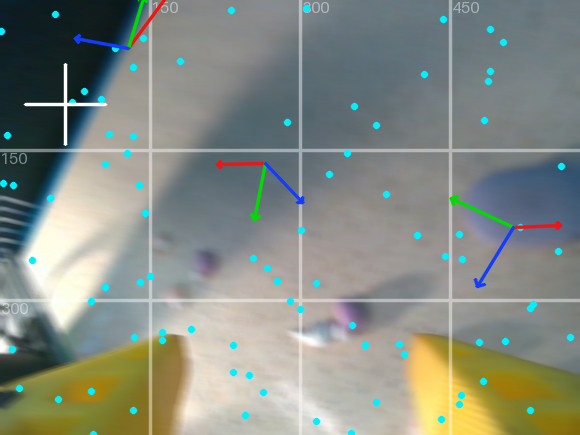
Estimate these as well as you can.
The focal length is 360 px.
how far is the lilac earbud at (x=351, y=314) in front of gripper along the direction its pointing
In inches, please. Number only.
4.2

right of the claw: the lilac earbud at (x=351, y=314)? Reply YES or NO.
YES

